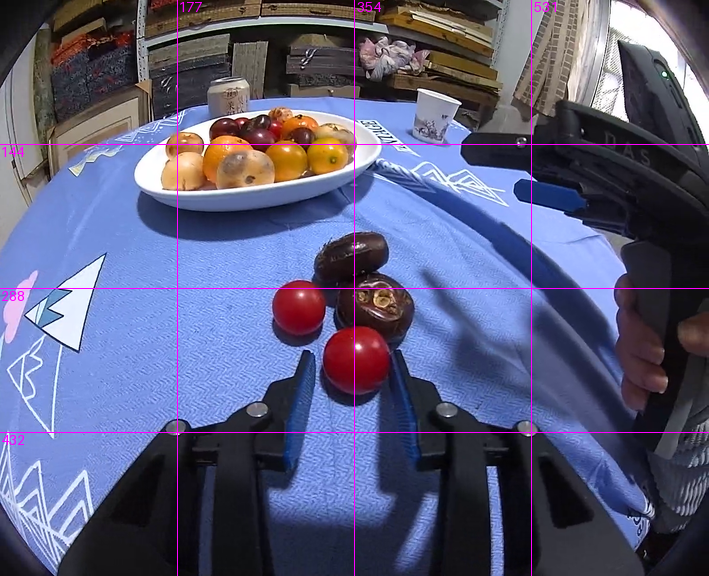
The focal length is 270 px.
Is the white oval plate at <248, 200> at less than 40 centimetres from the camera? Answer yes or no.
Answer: Yes
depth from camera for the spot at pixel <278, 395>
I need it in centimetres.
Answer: That's 8.7 centimetres.
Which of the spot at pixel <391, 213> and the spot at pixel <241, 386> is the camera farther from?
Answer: It's the spot at pixel <391, 213>.
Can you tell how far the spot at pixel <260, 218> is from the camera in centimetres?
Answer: Depth: 19.7 centimetres.
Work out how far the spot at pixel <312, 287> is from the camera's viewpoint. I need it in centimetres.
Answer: I'd say 13.4 centimetres.
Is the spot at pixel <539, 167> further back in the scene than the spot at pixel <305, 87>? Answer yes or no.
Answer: No
